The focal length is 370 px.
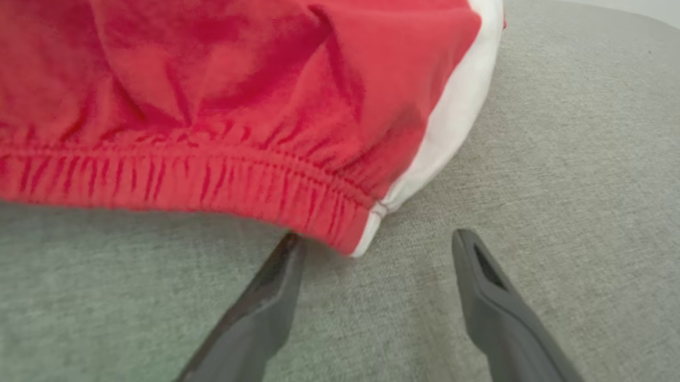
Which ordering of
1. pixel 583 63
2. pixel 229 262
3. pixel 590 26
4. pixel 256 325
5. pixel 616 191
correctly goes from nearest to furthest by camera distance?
pixel 256 325 → pixel 229 262 → pixel 616 191 → pixel 583 63 → pixel 590 26

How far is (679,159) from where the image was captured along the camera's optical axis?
181 millimetres

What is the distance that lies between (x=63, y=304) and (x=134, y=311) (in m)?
0.015

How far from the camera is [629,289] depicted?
0.397ft

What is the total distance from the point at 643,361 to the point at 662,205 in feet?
0.278

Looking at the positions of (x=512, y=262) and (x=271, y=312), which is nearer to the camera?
(x=271, y=312)

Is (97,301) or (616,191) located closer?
(97,301)

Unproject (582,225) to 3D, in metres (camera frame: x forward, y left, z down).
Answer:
(0.134, -0.093, 0.013)

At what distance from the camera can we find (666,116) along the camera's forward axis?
8.37 inches

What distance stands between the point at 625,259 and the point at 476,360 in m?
0.081

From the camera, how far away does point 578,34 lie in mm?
294

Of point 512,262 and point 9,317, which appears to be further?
point 512,262

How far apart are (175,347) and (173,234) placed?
3.0cm

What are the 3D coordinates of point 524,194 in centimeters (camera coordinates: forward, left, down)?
(13.8, -7.2, 0.1)

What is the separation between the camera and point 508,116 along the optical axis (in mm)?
172

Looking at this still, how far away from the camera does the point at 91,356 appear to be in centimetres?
8.1

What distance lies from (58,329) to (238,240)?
4.3 centimetres

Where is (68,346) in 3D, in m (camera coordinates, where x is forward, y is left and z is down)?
(0.081, 0.058, 0.033)

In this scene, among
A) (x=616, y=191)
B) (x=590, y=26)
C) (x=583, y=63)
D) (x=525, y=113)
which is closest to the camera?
(x=616, y=191)

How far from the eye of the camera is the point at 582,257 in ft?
0.409

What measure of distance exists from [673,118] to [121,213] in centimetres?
29.5

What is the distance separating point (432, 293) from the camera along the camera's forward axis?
105 mm

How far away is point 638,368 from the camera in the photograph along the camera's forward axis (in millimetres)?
104
